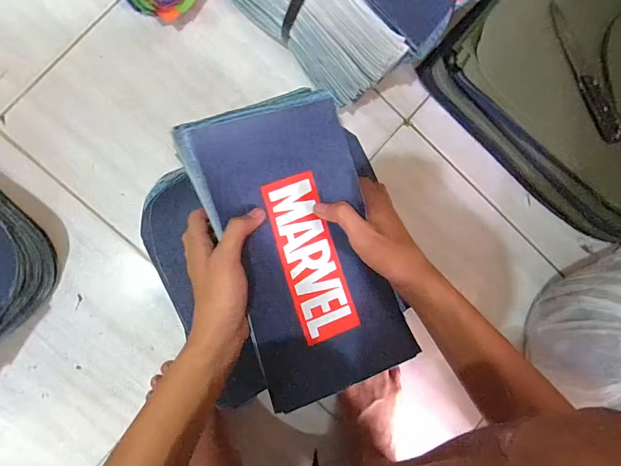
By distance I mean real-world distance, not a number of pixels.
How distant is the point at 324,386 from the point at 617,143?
1.672ft

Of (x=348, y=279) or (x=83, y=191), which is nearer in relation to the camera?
(x=348, y=279)

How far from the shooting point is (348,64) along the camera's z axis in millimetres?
446

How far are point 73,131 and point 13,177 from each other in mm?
95

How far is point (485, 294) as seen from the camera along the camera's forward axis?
22.50 inches

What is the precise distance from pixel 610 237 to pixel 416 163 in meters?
0.307

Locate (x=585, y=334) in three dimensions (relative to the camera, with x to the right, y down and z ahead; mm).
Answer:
(344, 127, 475)

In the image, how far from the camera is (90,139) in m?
0.483

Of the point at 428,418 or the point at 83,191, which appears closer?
the point at 83,191

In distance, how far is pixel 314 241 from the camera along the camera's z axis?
385 millimetres

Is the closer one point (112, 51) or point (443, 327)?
point (443, 327)

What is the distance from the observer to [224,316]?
31.1 centimetres

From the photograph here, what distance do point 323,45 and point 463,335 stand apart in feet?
1.176

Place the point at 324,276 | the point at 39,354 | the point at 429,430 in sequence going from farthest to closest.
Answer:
the point at 429,430
the point at 39,354
the point at 324,276

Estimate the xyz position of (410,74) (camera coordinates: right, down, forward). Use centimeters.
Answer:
(14.7, -23.4, 55.7)

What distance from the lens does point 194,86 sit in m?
0.512

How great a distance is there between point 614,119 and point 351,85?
36.3 cm

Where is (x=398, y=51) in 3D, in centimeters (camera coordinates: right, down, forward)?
(9.9, -20.4, 42.4)

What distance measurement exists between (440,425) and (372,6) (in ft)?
1.821

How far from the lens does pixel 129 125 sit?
493 mm

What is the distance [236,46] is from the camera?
512 mm

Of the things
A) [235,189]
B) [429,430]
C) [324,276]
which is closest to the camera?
[235,189]

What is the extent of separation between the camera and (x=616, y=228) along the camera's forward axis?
55.1 cm
